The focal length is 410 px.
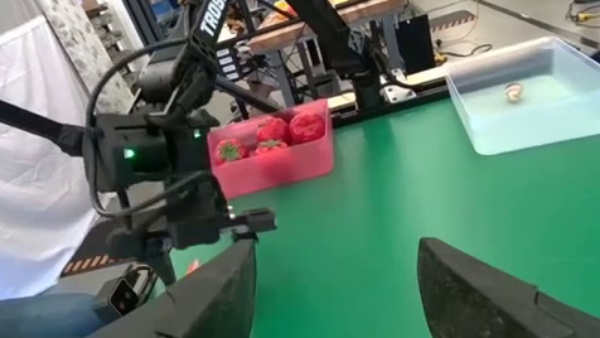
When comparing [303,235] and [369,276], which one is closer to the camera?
[369,276]

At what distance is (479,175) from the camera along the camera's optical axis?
56.7 centimetres

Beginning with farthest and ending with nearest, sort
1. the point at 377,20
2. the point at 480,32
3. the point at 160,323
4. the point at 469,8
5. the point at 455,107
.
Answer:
1. the point at 469,8
2. the point at 480,32
3. the point at 377,20
4. the point at 455,107
5. the point at 160,323

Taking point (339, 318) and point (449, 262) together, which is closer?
point (449, 262)

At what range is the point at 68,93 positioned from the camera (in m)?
3.044

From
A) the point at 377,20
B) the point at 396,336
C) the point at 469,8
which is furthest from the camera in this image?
the point at 469,8

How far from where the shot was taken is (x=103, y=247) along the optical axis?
2.559 metres

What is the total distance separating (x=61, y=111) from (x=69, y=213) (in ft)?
2.488

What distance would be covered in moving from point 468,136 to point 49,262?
2.574 m

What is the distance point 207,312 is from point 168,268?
1.393 ft

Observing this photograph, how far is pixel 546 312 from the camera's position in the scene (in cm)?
6.7

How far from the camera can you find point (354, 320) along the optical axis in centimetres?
41.8

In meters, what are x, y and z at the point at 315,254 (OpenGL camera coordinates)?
(0.020, -0.110, -0.529)

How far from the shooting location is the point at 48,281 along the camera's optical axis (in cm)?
236.9

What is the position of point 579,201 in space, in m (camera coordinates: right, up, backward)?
(0.317, -0.037, -0.468)

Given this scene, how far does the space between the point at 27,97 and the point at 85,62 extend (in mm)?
757

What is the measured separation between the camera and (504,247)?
0.443m

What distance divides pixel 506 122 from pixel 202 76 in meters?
0.409

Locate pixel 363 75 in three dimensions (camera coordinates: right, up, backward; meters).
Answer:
(0.123, 0.181, -0.809)

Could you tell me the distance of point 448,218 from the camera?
509 mm

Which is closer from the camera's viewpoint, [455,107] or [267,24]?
[455,107]

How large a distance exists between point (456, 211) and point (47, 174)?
278.9 cm

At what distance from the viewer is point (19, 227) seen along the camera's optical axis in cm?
231.8
